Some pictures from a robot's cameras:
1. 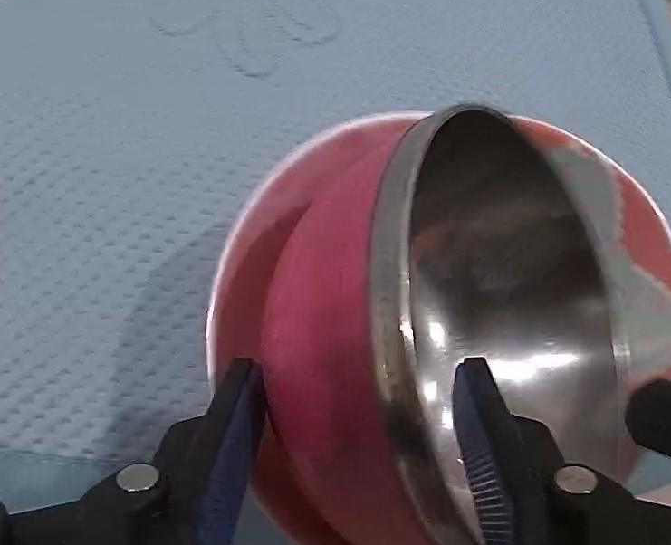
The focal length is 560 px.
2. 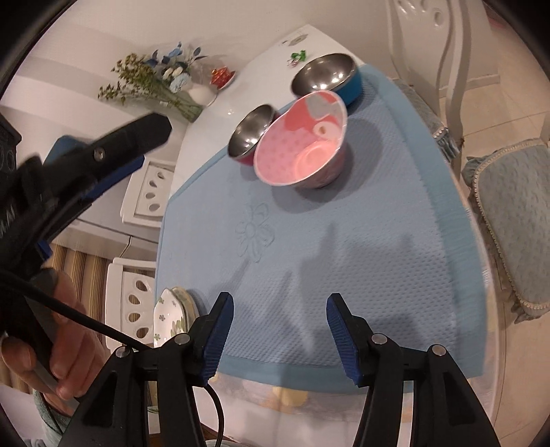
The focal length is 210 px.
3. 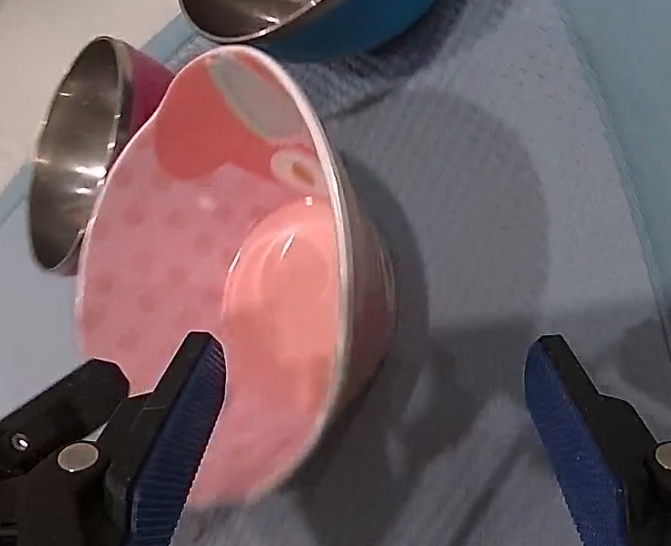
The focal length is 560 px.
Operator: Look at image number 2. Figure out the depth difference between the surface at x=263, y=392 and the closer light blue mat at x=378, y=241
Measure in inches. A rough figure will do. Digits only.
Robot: 2
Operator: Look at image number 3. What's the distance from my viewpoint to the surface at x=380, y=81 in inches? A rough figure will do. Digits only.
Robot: 8
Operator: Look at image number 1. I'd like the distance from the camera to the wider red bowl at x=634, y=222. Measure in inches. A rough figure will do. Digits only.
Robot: 6
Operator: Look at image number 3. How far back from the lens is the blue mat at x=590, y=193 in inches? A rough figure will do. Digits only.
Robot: 6
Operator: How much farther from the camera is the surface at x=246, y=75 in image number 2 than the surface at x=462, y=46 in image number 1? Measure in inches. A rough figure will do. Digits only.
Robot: 15
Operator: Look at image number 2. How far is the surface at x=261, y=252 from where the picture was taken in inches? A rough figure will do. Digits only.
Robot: 13
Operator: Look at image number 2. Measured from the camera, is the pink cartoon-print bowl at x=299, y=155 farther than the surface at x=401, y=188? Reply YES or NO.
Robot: YES
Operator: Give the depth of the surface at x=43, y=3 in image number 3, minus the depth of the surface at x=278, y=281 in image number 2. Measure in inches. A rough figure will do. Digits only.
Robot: 11
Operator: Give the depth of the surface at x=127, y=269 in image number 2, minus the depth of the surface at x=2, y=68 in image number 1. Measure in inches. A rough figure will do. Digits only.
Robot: 18
